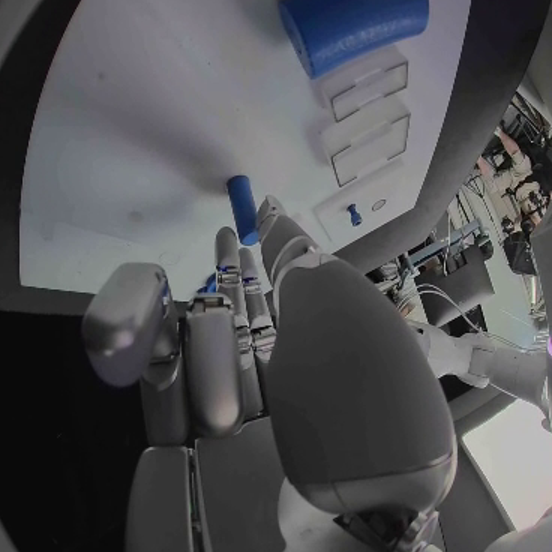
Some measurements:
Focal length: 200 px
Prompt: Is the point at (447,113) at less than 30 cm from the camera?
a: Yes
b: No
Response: a

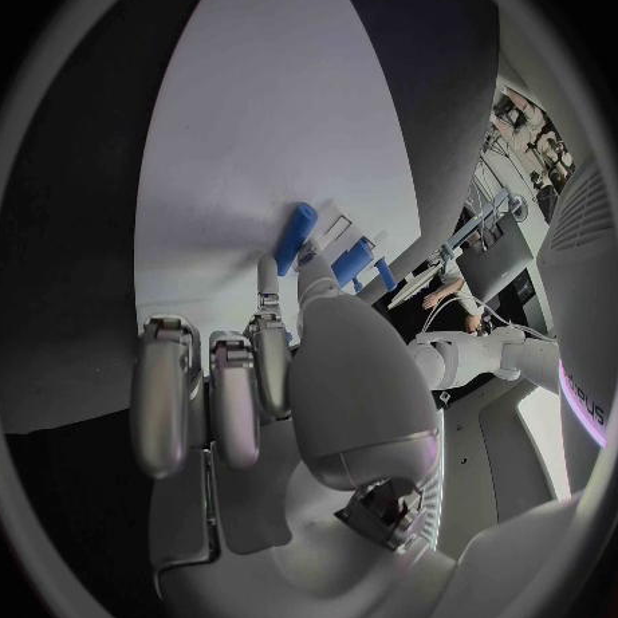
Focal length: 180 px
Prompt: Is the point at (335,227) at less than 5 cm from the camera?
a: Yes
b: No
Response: b

